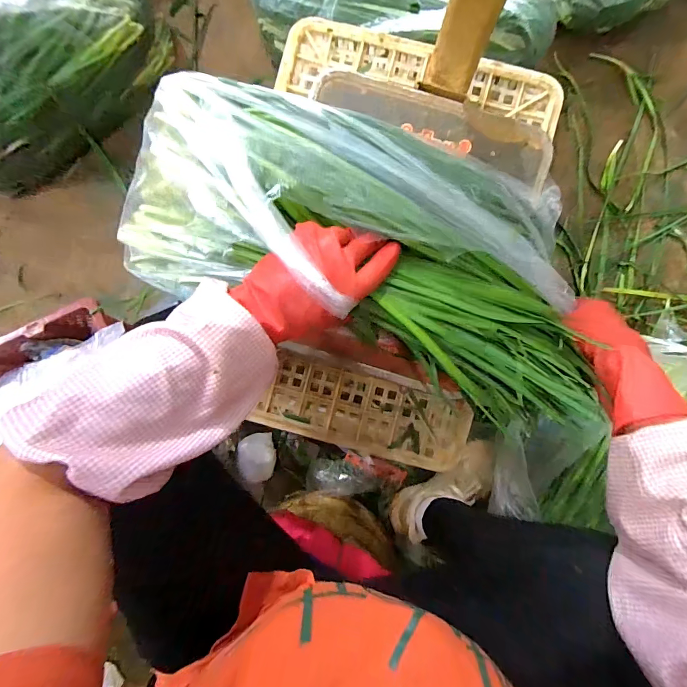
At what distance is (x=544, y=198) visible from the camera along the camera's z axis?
0.653 meters

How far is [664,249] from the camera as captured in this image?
2.114 feet

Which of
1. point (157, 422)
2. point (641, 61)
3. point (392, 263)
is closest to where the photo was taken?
point (157, 422)

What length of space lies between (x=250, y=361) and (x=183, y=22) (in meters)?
0.731

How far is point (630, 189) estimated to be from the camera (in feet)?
2.092

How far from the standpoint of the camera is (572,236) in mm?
652

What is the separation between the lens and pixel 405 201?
32.7cm

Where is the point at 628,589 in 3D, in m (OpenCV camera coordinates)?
(0.218, 0.188, 0.278)

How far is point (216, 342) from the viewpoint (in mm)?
268

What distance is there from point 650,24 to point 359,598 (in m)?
0.940

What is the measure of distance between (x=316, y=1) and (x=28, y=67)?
1.432ft

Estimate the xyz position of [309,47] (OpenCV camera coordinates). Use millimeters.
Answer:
(-47, -410, 504)

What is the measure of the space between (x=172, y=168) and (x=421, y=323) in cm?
26.1

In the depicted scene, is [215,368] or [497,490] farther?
[497,490]

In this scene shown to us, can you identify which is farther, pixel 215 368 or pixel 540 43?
pixel 540 43

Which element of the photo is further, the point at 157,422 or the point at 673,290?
the point at 673,290

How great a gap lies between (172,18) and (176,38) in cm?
3.3

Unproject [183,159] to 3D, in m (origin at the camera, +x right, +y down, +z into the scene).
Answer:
(-0.138, -0.159, 0.316)

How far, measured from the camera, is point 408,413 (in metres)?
0.517

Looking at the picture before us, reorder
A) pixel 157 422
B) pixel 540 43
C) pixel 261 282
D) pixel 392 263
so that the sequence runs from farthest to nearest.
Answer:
pixel 540 43 → pixel 392 263 → pixel 261 282 → pixel 157 422

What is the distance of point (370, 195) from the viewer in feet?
1.047

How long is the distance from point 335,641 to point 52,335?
2.086 ft

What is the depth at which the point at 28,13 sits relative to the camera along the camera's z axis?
501 mm
